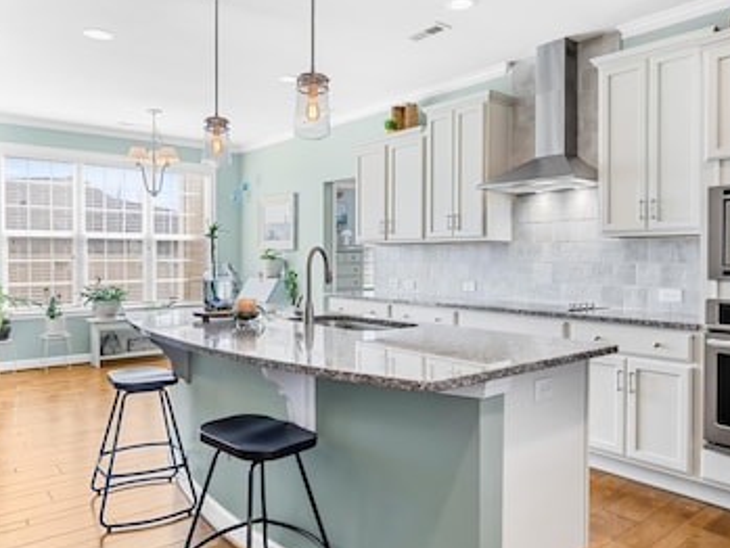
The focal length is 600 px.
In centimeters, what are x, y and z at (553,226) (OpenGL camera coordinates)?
(138, 35, -441)

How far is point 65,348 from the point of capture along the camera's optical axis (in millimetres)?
6837

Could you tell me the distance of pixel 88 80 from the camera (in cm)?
517

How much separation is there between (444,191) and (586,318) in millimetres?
1744

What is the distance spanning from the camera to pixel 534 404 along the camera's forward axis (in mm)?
2034

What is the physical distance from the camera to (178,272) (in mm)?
7911

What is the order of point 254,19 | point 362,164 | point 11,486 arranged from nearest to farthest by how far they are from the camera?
point 11,486 → point 254,19 → point 362,164

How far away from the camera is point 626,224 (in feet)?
11.8

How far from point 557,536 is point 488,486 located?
1.84ft

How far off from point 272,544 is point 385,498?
0.67 m

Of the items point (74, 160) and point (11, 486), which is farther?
point (74, 160)

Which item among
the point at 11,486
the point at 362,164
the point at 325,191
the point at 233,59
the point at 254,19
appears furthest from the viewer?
the point at 325,191

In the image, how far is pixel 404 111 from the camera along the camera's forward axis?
205 inches

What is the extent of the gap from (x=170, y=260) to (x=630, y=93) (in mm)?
6036

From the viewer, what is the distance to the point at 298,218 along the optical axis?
718 cm

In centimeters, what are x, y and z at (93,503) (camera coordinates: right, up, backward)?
(-139, -117, -301)

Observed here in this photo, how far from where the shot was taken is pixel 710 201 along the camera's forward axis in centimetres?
309

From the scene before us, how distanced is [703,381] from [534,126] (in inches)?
86.9

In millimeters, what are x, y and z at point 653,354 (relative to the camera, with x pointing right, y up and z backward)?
(1534, -428, -3216)

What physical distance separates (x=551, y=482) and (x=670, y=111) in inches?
90.1

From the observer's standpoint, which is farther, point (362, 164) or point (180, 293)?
point (180, 293)

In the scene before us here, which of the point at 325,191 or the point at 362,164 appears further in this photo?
the point at 325,191

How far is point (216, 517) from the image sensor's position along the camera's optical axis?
2741mm
